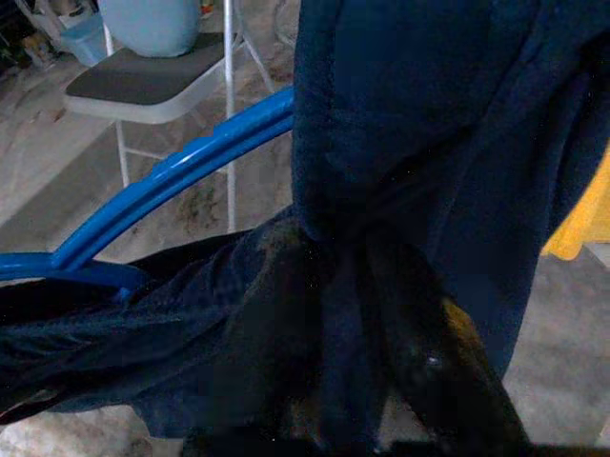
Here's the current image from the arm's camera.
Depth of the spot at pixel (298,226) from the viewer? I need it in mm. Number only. 80
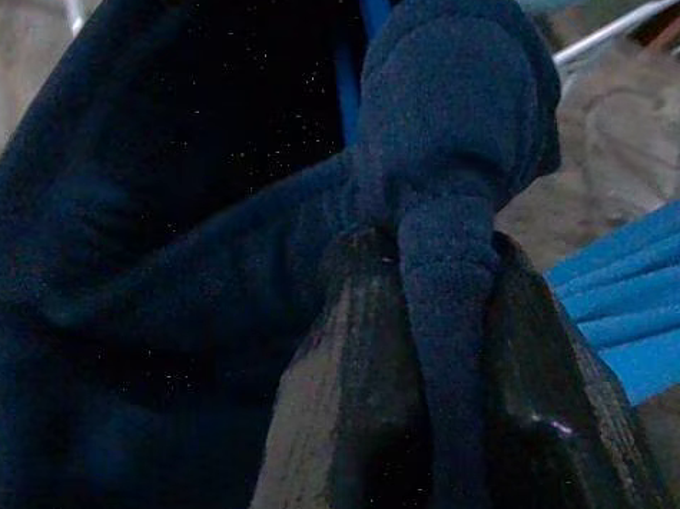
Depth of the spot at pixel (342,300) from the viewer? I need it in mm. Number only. 67
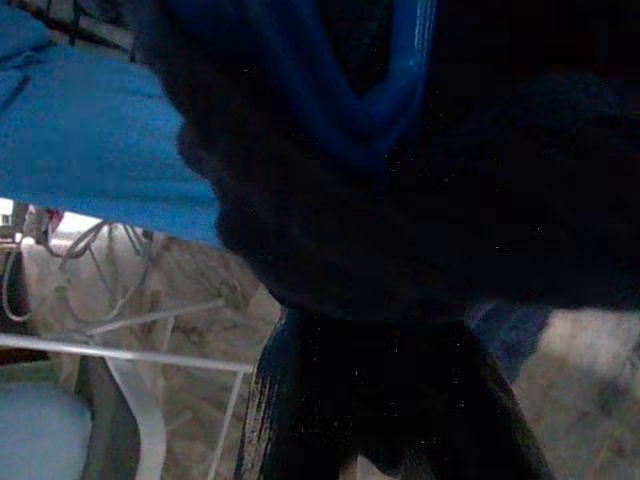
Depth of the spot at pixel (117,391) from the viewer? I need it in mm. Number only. 763
